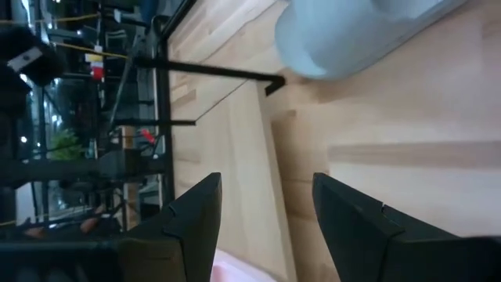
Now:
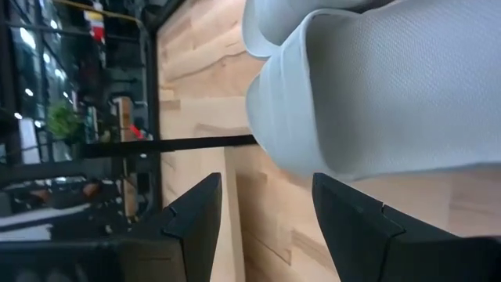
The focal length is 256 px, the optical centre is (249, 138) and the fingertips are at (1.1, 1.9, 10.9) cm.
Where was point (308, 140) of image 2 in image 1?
out of view
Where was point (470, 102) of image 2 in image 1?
out of view
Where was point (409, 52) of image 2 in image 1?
out of view
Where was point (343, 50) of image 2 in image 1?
out of view
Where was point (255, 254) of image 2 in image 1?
[290, 197]
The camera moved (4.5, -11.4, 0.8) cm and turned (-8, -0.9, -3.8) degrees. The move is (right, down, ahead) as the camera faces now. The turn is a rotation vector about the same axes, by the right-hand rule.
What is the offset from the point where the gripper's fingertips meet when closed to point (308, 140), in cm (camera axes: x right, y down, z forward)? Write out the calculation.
In image 1: out of view, so can't triangulate
Depth ≈ 14.2 cm
Right of the camera = (x - centre x) × depth / focal length = (308 - 249) × 14.2 / 256 = 3.3 cm
Down from the camera = (y - centre y) × depth / focal length = (140 - 138) × 14.2 / 256 = 0.1 cm
Offset = (right, down, depth) - fingertips = (3.3, 0.1, 14.2) - (1.1, 1.9, 10.9) = (2.2, -1.8, 3.3) cm
Would the fingertips close on that exact spot? no
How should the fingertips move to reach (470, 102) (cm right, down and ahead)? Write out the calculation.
In image 1: out of view, so can't triangulate
Depth ≈ 10.5 cm
Right of the camera = (x - centre x) × depth / focal length = (470 - 249) × 10.5 / 256 = 9.1 cm
Down from the camera = (y - centre y) × depth / focal length = (102 - 138) × 10.5 / 256 = -1.5 cm
Offset = (right, down, depth) - fingertips = (9.1, -1.5, 10.5) - (1.1, 1.9, 10.9) = (8.0, -3.4, -0.4) cm
Would the fingertips close on that exact spot? no
